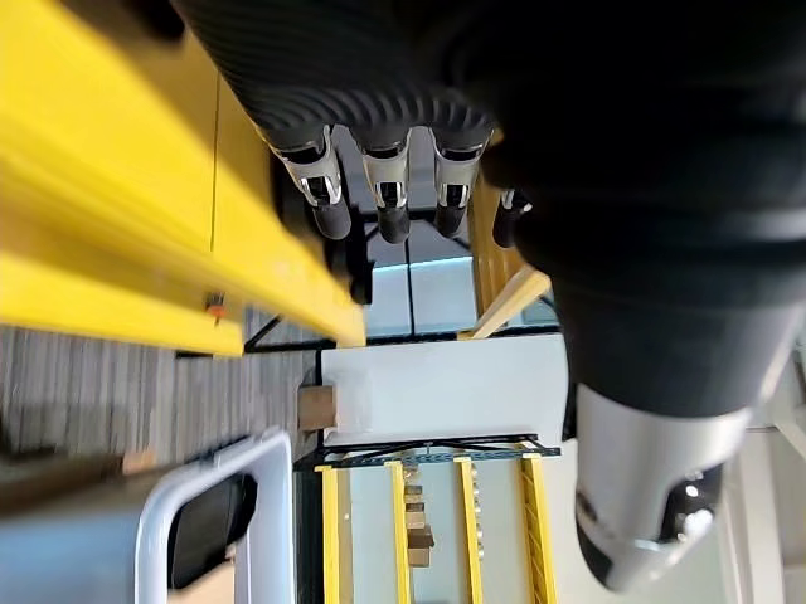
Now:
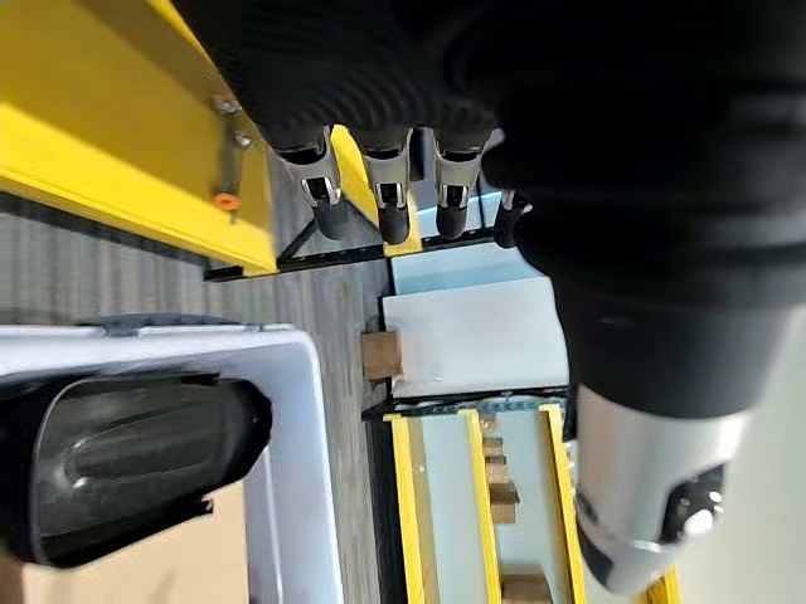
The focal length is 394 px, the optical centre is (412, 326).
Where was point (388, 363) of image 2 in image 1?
[323, 415]
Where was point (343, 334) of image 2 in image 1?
[283, 391]
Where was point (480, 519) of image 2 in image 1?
[397, 563]
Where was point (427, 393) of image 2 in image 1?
[356, 442]
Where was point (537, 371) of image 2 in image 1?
[456, 423]
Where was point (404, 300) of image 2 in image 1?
[341, 353]
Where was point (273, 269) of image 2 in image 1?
[240, 354]
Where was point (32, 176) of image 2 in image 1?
[96, 323]
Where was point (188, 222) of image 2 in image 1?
[187, 330]
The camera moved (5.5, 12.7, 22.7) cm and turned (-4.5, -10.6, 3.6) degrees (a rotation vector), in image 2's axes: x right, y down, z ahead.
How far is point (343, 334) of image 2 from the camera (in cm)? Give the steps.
Match in image 1: (283, 391)
Lens distortion: small
With the camera's turn undone = (283, 391) rotated by (4.5, 10.6, -3.6) degrees = (364, 363)
Shift in y = 363 - 334 = 29 px
Pixels from centre = 363 - 326 = 37 px
Depth = (focal length * move down - pixels from centre * move ahead) / shift = (394 * 12.7 - 37 * 22.7) / 29 = (5003.8 - 839.9) / 29 = 4163.9 / 29 = 143.6 cm
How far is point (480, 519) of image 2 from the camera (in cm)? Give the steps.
Match in image 1: (397, 563)
Lens distortion: small
With the camera's turn undone = (397, 563) rotated by (4.5, 10.6, -3.6) degrees = (483, 524)
Shift in y = 524 - 519 = 5 px, too small to triangulate
Estimated depth ~ 156.4 cm
